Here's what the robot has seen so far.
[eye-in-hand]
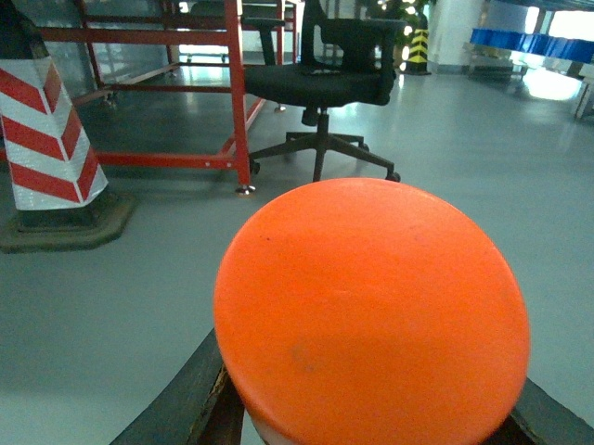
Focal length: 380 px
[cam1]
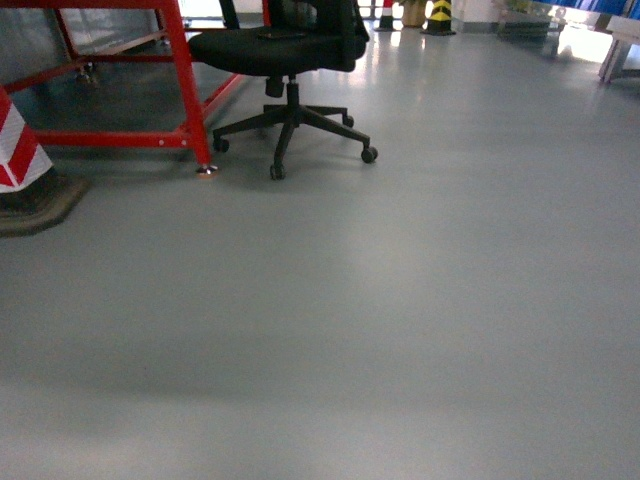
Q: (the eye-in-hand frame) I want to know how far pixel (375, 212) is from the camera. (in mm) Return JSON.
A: {"value_mm": 64}
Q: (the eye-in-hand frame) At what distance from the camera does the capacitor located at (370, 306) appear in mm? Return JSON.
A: {"value_mm": 62}
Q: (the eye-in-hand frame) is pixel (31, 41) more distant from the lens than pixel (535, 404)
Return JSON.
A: {"value": true}
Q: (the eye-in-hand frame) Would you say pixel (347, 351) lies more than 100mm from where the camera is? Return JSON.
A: {"value": false}
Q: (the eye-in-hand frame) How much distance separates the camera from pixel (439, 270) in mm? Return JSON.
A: {"value_mm": 61}
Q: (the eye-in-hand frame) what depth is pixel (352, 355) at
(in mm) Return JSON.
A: {"value_mm": 62}
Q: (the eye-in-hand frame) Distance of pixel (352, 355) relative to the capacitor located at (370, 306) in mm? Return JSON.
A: {"value_mm": 9}
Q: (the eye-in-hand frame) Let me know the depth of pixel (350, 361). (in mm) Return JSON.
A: {"value_mm": 62}
